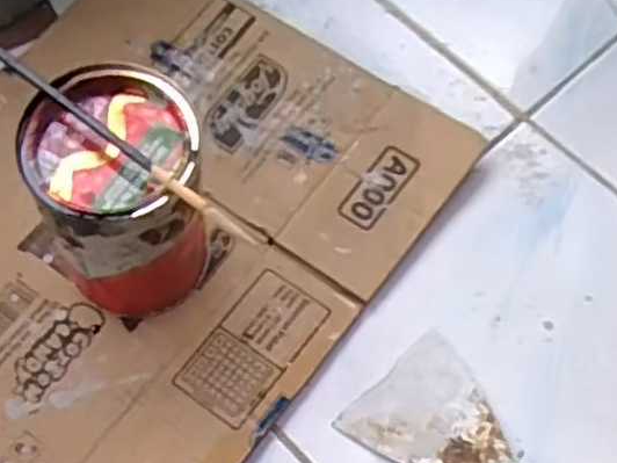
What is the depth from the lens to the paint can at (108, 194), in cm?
49.8
